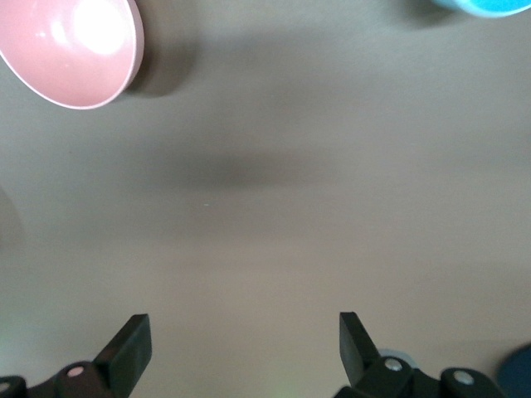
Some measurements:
Say whether the arm needs to shift left or right to align with the pink bowl near (71,46).
Left.
